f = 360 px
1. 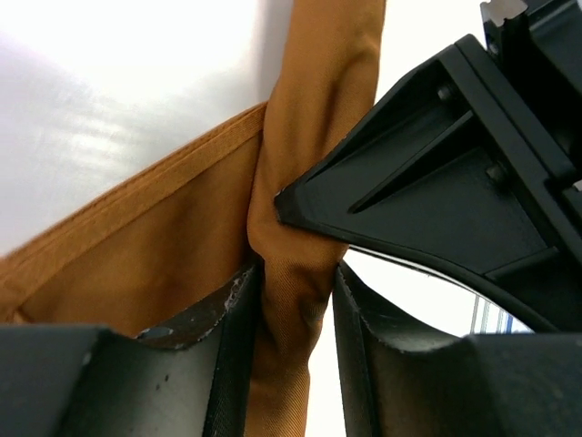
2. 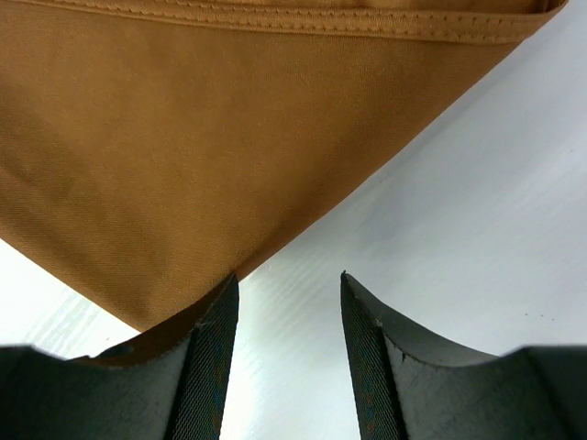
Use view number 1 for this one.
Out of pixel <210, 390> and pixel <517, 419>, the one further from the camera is pixel <210, 390>.
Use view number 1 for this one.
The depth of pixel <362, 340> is 7 centimeters.
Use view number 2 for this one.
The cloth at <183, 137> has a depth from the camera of 14 centimeters.
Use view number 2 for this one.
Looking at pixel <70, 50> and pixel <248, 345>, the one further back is pixel <248, 345>.
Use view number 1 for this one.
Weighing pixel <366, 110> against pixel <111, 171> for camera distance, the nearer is pixel <111, 171>.
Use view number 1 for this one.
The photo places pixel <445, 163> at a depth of 10 centimeters.
